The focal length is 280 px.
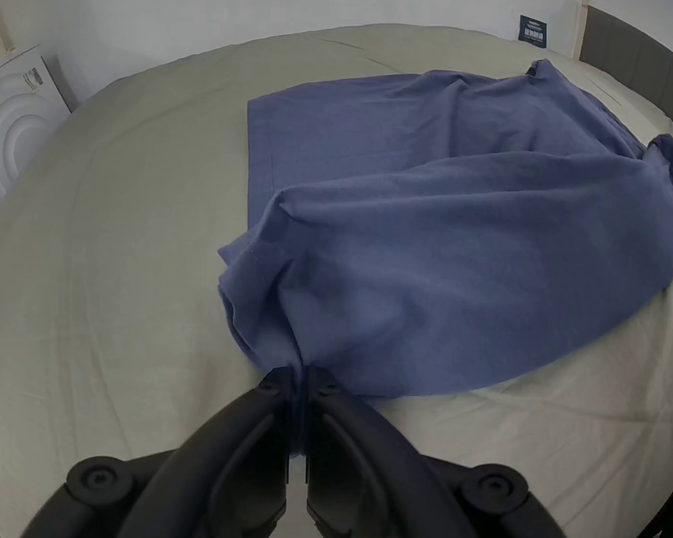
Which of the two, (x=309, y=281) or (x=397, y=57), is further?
(x=397, y=57)

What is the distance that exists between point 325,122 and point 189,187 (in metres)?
0.14

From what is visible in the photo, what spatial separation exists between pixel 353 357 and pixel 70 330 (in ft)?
0.68

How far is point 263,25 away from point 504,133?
0.87 m

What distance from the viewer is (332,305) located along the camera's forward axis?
0.449ft

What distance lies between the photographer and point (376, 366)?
0.13 m

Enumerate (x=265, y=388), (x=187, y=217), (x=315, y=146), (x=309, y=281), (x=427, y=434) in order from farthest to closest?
(x=315, y=146) > (x=187, y=217) > (x=309, y=281) > (x=427, y=434) > (x=265, y=388)

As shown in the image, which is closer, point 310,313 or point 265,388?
point 265,388

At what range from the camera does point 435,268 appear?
0.14 metres

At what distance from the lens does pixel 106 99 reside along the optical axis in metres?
0.45

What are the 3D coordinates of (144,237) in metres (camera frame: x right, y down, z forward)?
(-0.150, -0.024, 0.179)

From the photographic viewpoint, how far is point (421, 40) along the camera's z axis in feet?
1.56

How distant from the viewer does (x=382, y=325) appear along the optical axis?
13.2 centimetres

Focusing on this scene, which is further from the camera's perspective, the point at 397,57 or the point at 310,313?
the point at 397,57

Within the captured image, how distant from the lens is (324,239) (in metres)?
0.15

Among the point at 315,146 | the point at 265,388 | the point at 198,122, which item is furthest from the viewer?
the point at 198,122

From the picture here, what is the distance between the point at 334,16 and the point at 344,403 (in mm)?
1033

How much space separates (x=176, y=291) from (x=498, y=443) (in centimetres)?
20.3

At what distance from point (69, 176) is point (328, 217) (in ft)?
1.31

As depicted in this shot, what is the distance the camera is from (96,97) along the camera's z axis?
495mm

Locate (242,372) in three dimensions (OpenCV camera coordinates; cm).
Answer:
(-4.7, 5.4, 13.0)

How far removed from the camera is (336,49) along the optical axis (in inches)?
16.47

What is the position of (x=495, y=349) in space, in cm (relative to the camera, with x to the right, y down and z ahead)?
(8.1, 4.1, 12.2)
